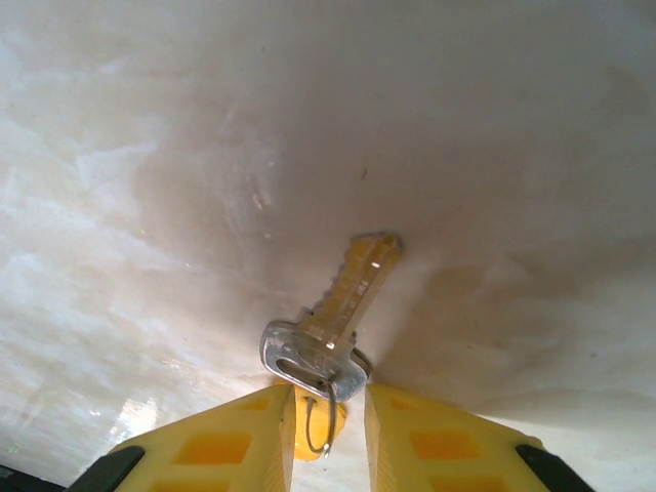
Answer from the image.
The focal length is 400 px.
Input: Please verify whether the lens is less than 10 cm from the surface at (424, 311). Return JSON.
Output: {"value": true}
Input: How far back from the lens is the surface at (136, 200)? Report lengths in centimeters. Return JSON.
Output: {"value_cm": 7.6}
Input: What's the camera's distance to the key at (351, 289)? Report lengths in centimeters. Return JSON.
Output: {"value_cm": 7.4}
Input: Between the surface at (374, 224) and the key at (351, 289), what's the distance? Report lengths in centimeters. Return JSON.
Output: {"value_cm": 1.6}
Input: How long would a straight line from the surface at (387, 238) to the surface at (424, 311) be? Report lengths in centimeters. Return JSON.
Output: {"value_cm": 1.7}
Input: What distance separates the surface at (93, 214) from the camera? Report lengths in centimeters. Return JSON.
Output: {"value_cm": 8.3}
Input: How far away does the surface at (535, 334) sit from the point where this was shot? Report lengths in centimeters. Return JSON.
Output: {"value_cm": 6.8}
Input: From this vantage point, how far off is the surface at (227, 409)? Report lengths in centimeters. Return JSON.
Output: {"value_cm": 7.7}
